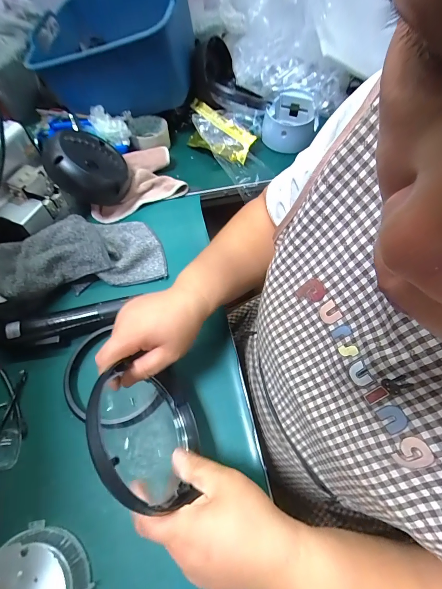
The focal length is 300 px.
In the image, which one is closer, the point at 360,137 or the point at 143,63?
the point at 360,137

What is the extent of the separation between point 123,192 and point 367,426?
18.90 inches

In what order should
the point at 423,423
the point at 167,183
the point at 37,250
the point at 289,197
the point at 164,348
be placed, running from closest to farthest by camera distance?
the point at 423,423
the point at 164,348
the point at 289,197
the point at 37,250
the point at 167,183

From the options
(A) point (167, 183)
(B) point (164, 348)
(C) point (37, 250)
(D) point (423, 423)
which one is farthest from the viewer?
(A) point (167, 183)

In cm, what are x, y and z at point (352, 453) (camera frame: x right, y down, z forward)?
(11.1, 13.4, 25.3)

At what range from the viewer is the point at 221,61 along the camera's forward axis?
2.071 ft

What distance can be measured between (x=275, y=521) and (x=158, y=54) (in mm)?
788

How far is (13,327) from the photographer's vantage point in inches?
15.84

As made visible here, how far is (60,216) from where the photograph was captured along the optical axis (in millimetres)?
483

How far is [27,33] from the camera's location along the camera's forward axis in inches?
23.59

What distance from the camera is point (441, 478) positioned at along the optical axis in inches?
8.16

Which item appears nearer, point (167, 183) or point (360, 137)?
point (360, 137)

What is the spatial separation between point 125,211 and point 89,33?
0.381m

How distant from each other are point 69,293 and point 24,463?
0.742 feet

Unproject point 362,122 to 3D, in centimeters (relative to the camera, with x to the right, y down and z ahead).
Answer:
(11.7, -14.2, 24.2)

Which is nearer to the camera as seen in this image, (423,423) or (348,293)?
(423,423)

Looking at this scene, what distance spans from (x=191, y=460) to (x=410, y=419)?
0.616 feet

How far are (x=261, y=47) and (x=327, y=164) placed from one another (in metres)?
0.543

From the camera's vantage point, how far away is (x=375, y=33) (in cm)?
66.5

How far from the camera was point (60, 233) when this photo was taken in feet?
1.450

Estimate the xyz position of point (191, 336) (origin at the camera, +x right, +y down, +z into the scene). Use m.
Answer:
(-0.031, 0.044, 0.314)

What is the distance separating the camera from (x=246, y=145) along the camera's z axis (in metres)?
0.584

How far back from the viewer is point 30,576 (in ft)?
0.944
